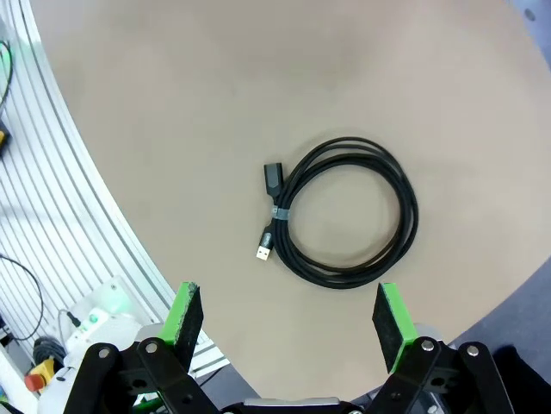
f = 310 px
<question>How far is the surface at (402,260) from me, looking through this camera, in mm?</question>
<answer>~330mm</answer>
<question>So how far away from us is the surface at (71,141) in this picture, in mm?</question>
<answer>~456mm</answer>
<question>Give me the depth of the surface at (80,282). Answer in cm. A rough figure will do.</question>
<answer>~49cm</answer>
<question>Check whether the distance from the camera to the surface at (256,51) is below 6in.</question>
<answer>no</answer>
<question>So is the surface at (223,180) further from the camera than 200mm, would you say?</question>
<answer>yes</answer>
